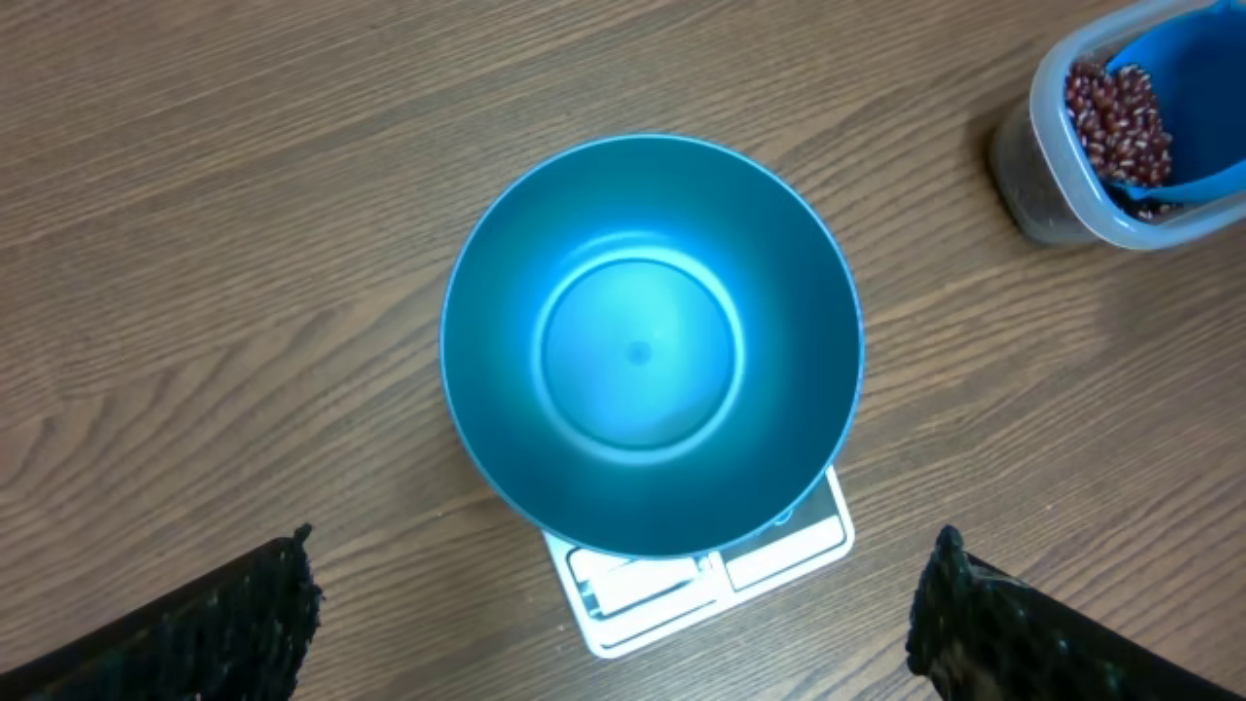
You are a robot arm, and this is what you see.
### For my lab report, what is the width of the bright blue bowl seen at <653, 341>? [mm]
Around 165 mm.

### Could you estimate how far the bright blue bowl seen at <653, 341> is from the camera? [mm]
Around 311 mm.

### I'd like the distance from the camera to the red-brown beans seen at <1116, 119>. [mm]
Around 317 mm.

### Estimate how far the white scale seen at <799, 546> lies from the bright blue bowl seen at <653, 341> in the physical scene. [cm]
Around 13.4 cm.

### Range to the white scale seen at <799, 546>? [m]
Around 0.332 m.

